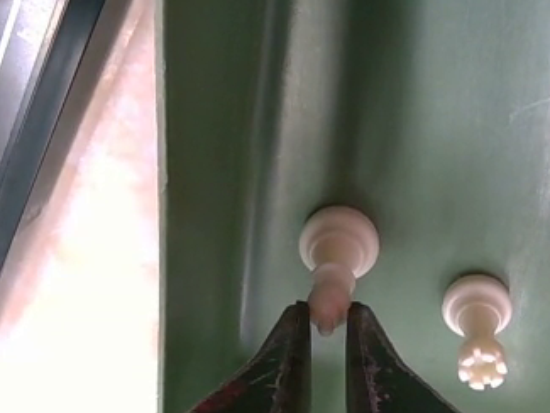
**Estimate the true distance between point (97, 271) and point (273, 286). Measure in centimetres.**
Around 5.0 centimetres

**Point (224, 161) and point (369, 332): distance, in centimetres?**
Around 4.7 centimetres

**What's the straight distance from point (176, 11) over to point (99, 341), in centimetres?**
Around 13.5 centimetres

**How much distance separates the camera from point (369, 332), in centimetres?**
Around 12.0 centimetres

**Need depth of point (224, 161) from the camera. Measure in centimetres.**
Around 14.0 centimetres

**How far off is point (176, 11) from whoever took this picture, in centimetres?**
Around 9.1 centimetres

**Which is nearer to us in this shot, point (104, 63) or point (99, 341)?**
Point (104, 63)

